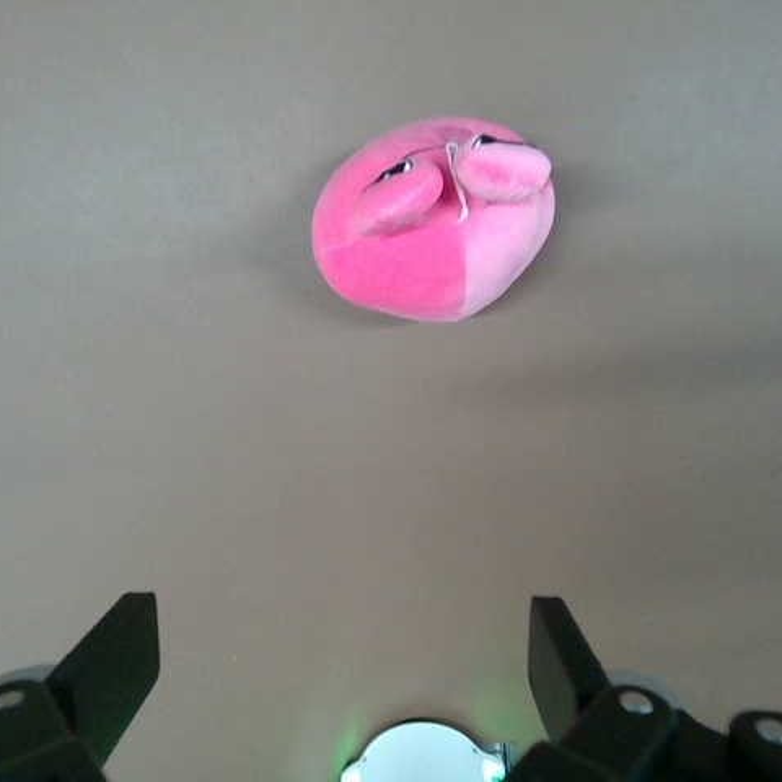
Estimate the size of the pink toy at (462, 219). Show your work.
Actual span ~ 17.0 cm
Endpoints: (313, 219), (553, 219)
Span in pixels = 553 - 313 = 240 px
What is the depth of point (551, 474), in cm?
59.9
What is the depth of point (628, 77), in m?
0.52
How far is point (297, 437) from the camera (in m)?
0.60
